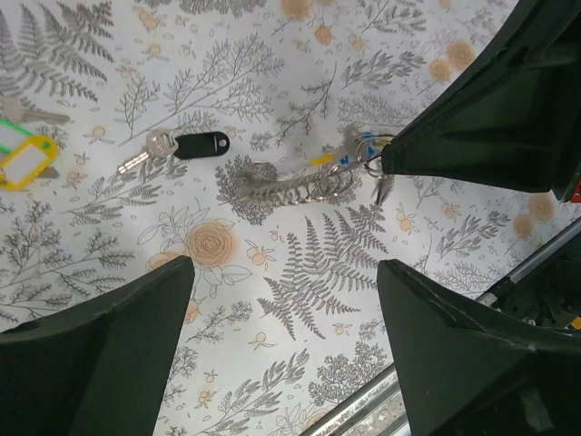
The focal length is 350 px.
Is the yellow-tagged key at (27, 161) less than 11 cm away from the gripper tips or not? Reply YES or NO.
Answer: NO
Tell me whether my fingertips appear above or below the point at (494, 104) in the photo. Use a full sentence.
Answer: The fingertips appear below the point at (494, 104) in the photo.
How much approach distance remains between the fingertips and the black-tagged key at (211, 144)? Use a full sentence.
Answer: Along the tool axis, the black-tagged key at (211, 144) sits beyond the tool tip by 16.0 cm.
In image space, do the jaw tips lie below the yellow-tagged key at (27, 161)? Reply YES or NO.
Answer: YES.
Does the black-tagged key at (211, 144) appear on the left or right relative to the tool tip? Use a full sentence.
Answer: Relative to the end effector, the black-tagged key at (211, 144) falls on the left.
